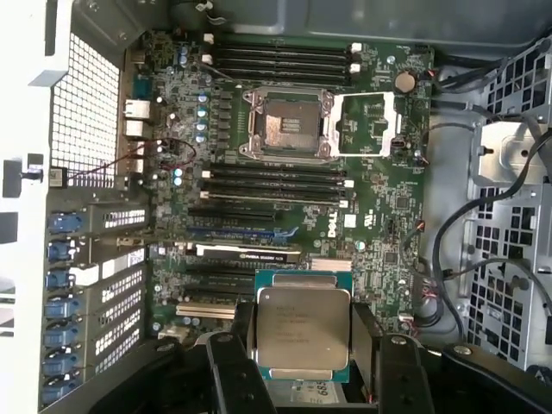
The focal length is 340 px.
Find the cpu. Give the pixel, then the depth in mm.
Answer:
(303, 327), 157 mm

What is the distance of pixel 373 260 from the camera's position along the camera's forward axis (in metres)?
0.360

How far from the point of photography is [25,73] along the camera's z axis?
8.39 inches

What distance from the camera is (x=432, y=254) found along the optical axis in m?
0.372

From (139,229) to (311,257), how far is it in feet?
0.578

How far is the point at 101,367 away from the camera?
278 mm

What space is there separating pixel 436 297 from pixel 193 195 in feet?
0.902

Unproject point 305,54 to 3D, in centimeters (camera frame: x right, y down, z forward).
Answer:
(3.0, -16.1, 35.0)

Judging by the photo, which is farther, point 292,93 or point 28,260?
point 292,93

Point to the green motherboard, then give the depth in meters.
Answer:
(388, 225), 0.355 meters

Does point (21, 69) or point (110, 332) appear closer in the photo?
point (21, 69)

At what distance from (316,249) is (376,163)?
0.360ft

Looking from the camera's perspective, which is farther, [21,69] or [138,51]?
[138,51]

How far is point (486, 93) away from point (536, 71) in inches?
2.87

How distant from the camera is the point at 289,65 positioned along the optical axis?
13.71 inches

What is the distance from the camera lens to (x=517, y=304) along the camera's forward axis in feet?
0.965

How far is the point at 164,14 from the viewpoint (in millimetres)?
320

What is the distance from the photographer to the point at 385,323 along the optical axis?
1.183 ft

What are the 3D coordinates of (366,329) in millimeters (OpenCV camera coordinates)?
(34, 44, 127)
